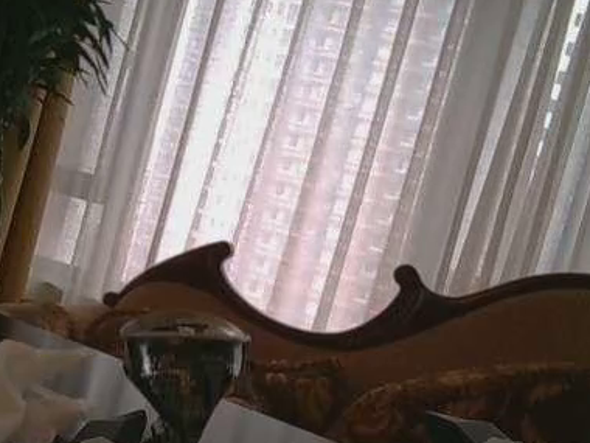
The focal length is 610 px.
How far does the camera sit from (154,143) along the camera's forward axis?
8.647 feet

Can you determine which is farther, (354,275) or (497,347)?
(354,275)

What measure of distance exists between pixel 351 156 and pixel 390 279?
497mm

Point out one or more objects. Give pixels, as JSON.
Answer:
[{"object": "can", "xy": [180, 364]}, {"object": "tissue", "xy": [0, 390]}]

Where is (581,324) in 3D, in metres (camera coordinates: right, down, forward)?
(0.704, 0.255, 1.517)

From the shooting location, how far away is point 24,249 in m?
2.658

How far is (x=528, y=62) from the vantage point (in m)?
2.288

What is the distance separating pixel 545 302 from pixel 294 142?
121.6 centimetres

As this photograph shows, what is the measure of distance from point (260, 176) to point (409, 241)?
2.124 feet

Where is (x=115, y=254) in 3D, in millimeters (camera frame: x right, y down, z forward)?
(-788, 144, 2623)

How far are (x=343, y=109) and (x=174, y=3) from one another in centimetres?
91.1

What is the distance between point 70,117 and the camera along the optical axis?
2776 millimetres

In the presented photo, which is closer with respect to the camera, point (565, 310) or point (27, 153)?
point (565, 310)

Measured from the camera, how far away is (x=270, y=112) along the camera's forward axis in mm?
2506

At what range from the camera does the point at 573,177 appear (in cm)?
220.6

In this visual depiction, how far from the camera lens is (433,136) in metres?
2.332

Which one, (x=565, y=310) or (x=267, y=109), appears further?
(x=267, y=109)

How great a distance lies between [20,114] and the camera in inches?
83.61
